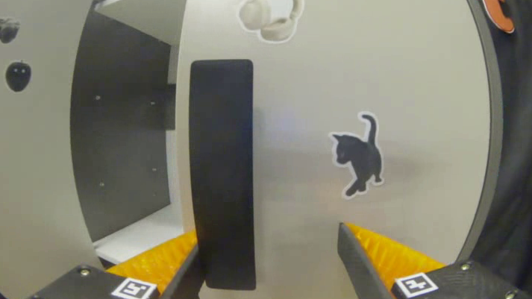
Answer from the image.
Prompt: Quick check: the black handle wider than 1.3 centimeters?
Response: Yes.

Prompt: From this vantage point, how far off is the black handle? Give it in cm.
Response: 11.0 centimeters.

